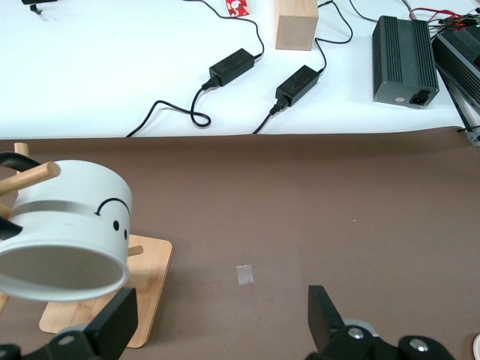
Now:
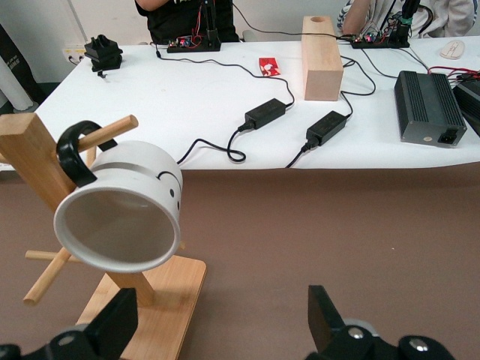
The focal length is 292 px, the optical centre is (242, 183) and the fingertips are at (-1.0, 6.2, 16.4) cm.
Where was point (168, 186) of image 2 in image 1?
[111, 218]
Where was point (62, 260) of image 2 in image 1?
[3, 300]
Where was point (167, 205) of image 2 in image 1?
[110, 246]
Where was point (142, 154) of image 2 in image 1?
[77, 182]
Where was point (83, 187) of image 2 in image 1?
[8, 240]
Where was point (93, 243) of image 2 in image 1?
[33, 278]
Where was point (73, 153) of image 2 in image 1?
out of view
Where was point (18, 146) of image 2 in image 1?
out of view
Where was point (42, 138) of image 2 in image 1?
out of view
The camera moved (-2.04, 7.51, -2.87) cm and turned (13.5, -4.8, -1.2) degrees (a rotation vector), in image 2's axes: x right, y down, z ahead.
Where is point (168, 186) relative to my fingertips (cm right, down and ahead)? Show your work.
In image 1: (111, 218)
Lens distortion: small
Corrected for the turn = (111, 218) rotated by (-13.5, 4.8, 1.2) degrees = (132, 286)
Parallax in y = 286 - 186 = 100 px
Pixels from centre = 286 - 183 = 103 px
Depth = (focal length · move down - pixels from centre · move ahead) / parallax = (292 · 7.51 - 103 · (-2.87)) / 100 = (2192.92 - (-295.61)) / 100 = 2488.53 / 100 = 24.9 cm
Right of the camera = (x - centre x) · depth / focal length = (168 - 242) · 24.9 / 292 = -6.3 cm
Down from the camera = (y - centre y) · depth / focal length = (186 - 183) · 24.9 / 292 = 0.3 cm
From the fingertips = (right, down, depth) - fingertips = (-6.3, 0.3, 24.9) - (-1.0, 6.2, 16.4) = (-5.3, -5.9, 8.5) cm
If I closed now, would that point be between the fingertips? no
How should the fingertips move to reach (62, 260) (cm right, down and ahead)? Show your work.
In image 1: (3, 300)
Lens distortion: small
Corrected for the turn = (3, 300) rotated by (-13.5, 4.8, 1.2) degrees = (11, 373)
Parallax in y = 373 - 260 = 113 px
Pixels from centre = 373 - 183 = 190 px
Depth = (focal length · move down - pixels from centre · move ahead) / parallax = (292 · 7.51 - 190 · (-2.87)) / 113 = (2192.92 - (-545.3)) / 113 = 2738.22 / 113 = 24.2 cm
Right of the camera ≈ -15.1 cm
Down from the camera ≈ 6.5 cm
From the fingertips = (right, down, depth) - fingertips = (-15.1, 6.5, 24.2) - (-1.0, 6.2, 16.4) = (-14.1, 0.3, 7.8) cm
If I closed now, would that point be between the fingertips? no
